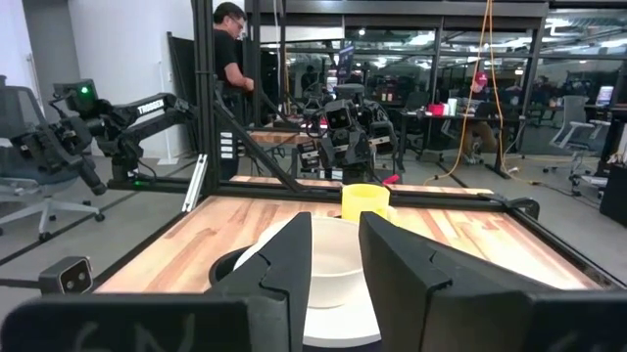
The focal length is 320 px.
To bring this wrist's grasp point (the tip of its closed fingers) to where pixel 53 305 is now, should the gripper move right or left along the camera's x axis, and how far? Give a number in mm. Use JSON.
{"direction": "left", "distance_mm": 39}

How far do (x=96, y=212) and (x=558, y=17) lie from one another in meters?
5.426

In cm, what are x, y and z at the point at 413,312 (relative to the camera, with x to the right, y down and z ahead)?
(2.1, 2.8, 6.4)

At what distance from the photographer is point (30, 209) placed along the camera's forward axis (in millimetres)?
2451

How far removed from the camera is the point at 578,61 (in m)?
3.967

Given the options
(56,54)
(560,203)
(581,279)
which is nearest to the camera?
(581,279)

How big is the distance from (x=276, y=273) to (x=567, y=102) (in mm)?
4630

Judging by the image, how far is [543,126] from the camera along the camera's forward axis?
414.1 cm

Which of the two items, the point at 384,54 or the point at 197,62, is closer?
the point at 197,62

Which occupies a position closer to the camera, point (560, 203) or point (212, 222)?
point (212, 222)

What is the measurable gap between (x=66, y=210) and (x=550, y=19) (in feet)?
18.481

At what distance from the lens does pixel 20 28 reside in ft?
11.192

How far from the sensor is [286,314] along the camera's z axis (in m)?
0.060

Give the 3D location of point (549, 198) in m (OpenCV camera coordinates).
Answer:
(2.359, 0.258, 3.147)

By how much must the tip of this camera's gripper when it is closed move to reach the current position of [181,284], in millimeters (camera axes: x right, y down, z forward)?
(-195, 140, 344)

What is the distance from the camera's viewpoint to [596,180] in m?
3.253

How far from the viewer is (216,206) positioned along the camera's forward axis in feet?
2.427

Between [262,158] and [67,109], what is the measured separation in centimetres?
44.1

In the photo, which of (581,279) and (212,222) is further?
(212,222)

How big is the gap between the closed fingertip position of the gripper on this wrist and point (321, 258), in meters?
0.403

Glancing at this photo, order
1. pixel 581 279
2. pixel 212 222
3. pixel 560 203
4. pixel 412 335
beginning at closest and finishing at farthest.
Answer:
pixel 412 335
pixel 581 279
pixel 212 222
pixel 560 203

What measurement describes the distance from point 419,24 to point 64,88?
160.81 inches

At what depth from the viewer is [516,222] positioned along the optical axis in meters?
0.694

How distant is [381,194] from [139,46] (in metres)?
3.965

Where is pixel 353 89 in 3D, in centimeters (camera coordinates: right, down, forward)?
(8.5, -17.1, 65.4)

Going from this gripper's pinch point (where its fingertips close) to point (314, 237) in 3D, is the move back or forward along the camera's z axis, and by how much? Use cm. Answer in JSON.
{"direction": "forward", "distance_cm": 39.3}

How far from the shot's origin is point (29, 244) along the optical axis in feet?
7.090
